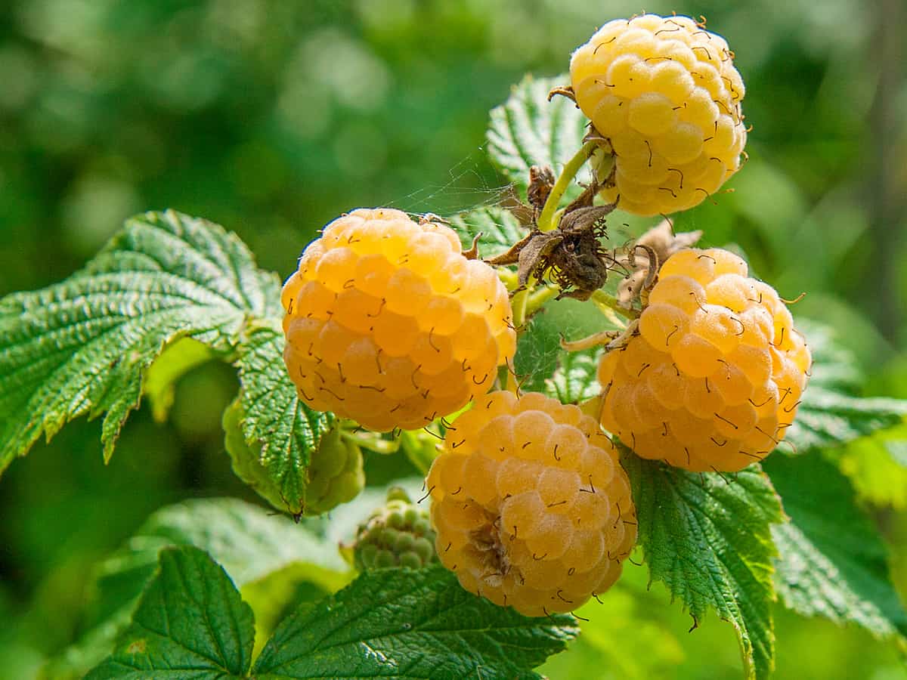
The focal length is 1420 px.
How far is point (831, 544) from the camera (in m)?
0.162
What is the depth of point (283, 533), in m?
0.194
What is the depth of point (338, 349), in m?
0.116
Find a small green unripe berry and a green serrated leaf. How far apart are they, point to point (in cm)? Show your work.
Small green unripe berry: at (395, 536), depth ≈ 14.9 cm
Green serrated leaf: at (278, 415), depth ≈ 13.2 cm
Offset across the image ≈ 1.7 cm
Depth offset = 14.9 − 13.2 = 1.7 cm
Distance = √(offset across the image² + depth offset²) = √(1.7² + 1.7²) = 2.4 cm
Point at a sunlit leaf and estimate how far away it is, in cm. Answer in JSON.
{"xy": [535, 131], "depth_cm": 16.4}
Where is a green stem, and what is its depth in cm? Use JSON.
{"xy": [563, 186], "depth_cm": 12.8}
